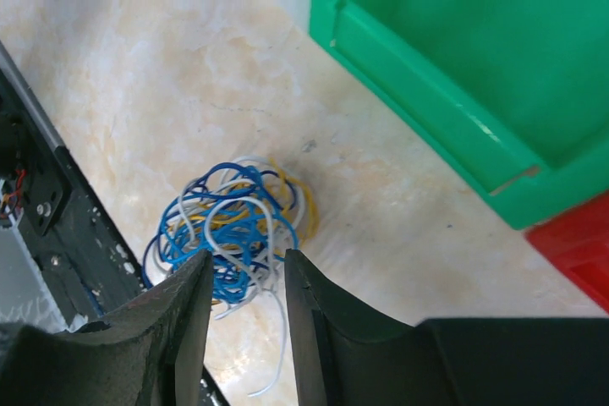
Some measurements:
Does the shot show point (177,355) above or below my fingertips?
below

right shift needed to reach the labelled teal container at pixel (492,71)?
yes

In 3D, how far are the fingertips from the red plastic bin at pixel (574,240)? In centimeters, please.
10.7 cm

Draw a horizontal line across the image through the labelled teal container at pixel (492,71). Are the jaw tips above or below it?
below

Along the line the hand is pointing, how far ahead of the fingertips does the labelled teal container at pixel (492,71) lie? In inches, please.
2.4 in

